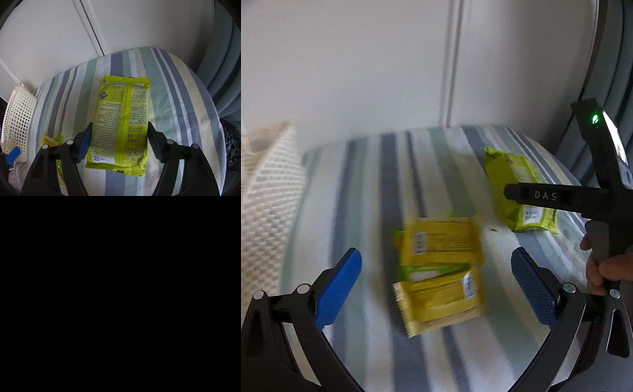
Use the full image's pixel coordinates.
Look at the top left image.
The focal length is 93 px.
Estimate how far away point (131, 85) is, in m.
0.13
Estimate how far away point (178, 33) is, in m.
0.21
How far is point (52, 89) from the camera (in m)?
0.25
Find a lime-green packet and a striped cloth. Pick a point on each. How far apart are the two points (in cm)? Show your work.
Lime-green packet: at (120, 125), depth ≈ 10.0 cm
Striped cloth: at (165, 93), depth ≈ 15.7 cm
Difference across the image ≈ 9.2 cm
Depth difference = 15.7 − 10.0 = 5.7 cm
Total distance = √(difference across the image² + depth difference²) = √(9.2² + 5.7²) = 10.8 cm
